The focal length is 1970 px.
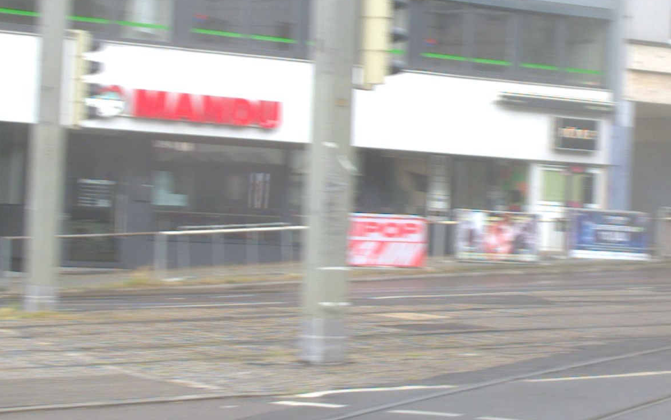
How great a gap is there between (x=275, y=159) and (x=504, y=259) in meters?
5.45

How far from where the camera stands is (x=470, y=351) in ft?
56.7

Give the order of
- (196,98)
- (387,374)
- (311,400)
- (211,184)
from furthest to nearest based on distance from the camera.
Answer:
(211,184), (196,98), (387,374), (311,400)

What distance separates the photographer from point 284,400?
529 inches

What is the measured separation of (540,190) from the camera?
4009cm

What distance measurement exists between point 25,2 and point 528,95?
35.8 ft

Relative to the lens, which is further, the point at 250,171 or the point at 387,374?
the point at 250,171

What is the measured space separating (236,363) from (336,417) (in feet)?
11.8

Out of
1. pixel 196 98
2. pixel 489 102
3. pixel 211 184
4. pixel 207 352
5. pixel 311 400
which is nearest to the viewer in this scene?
pixel 311 400

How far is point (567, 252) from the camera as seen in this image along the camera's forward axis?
36125 mm

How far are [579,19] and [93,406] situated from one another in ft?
93.0

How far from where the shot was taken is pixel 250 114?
118 feet

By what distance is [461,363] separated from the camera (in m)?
16.2

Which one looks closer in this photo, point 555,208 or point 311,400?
point 311,400

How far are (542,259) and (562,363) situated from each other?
19.9 meters

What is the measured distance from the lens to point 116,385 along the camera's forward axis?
1428 cm

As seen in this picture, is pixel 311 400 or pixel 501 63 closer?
pixel 311 400

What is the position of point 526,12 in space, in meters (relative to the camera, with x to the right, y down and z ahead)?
(3.84, -3.92, 39.49)

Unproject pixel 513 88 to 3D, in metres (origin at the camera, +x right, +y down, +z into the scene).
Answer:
(3.55, -2.40, 39.24)

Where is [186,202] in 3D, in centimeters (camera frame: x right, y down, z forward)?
(-281, -13, 3720)

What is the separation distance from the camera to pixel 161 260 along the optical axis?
36.9m

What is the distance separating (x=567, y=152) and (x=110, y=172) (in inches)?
436

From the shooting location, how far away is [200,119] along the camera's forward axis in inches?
1404
